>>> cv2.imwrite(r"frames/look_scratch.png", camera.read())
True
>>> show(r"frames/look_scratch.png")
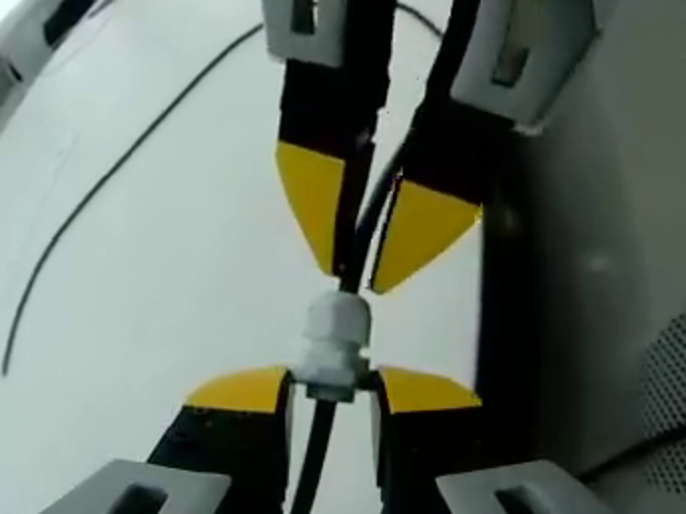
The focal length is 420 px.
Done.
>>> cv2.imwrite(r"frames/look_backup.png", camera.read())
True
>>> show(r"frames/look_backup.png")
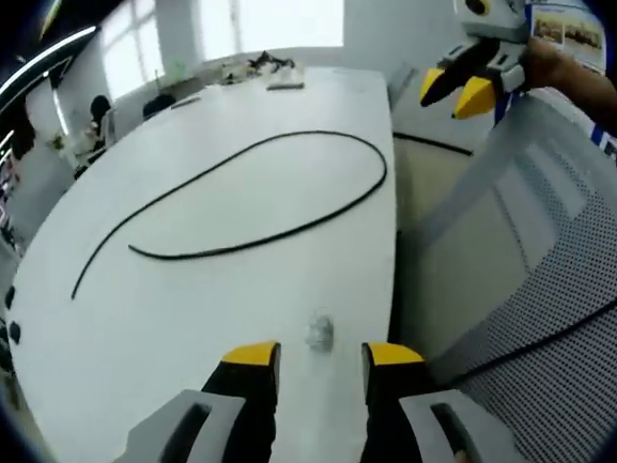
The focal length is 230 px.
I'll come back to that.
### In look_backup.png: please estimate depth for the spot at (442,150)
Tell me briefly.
Approximately 2.035 metres.

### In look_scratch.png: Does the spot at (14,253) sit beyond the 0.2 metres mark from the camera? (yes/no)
yes

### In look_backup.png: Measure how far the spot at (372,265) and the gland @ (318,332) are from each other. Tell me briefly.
Somewhere around 0.106 metres.

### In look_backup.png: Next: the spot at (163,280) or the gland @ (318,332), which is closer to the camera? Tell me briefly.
The gland @ (318,332) is closer.

